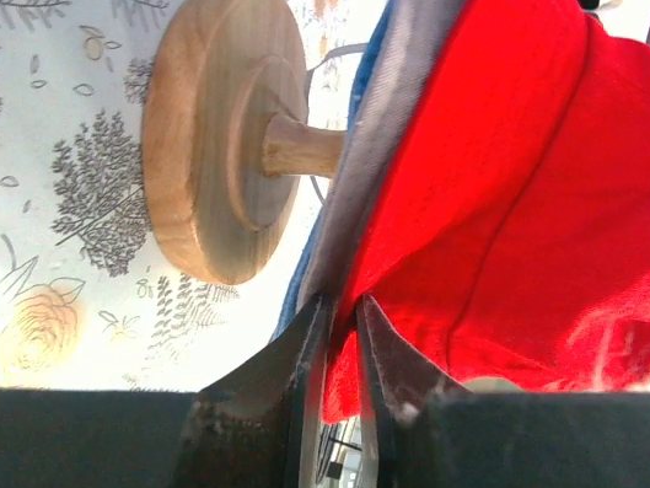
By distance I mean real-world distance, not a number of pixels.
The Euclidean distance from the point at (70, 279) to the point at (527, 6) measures 173 mm.
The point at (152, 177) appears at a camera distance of 199 mm.
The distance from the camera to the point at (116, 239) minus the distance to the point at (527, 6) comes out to 54 mm.
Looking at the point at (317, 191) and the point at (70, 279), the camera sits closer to the point at (70, 279).
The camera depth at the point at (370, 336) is 106 mm.
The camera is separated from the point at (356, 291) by 139 mm.
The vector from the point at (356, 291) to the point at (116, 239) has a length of 105 mm.
